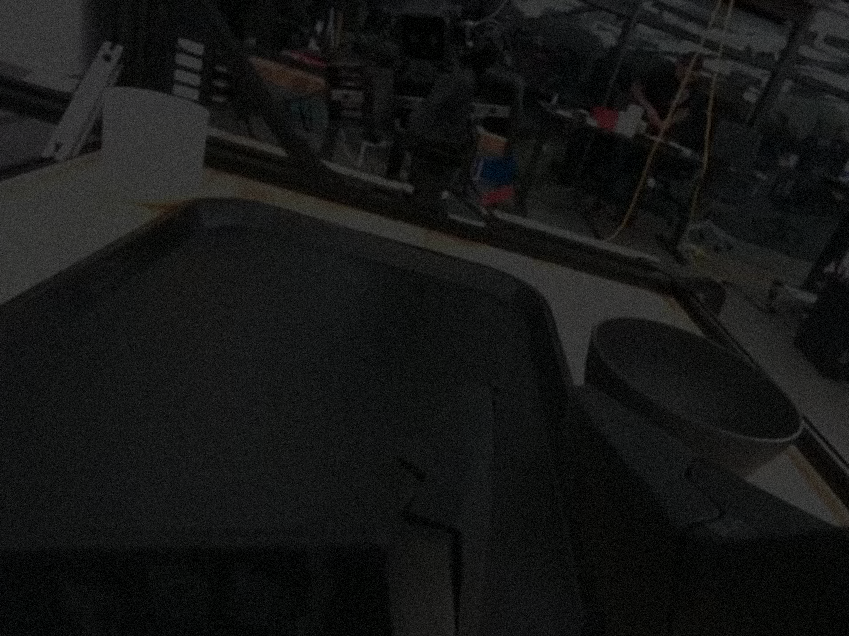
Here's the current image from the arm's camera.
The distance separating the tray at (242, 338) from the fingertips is 34.0 cm.
